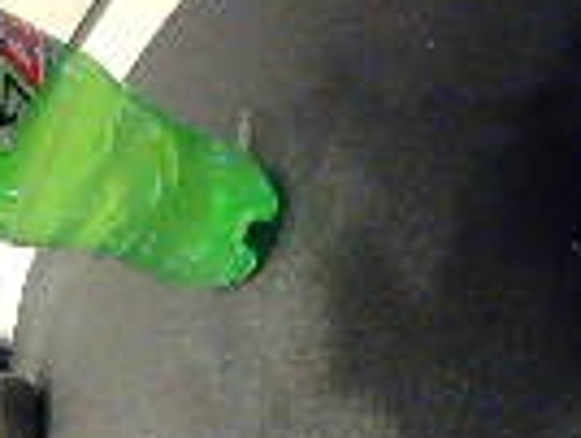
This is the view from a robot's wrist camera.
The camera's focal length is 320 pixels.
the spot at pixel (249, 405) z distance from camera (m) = 0.126
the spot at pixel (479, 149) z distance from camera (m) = 0.105
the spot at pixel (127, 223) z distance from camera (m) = 0.101
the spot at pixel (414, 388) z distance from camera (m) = 0.090
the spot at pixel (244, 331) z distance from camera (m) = 0.143
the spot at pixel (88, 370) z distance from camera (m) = 0.254
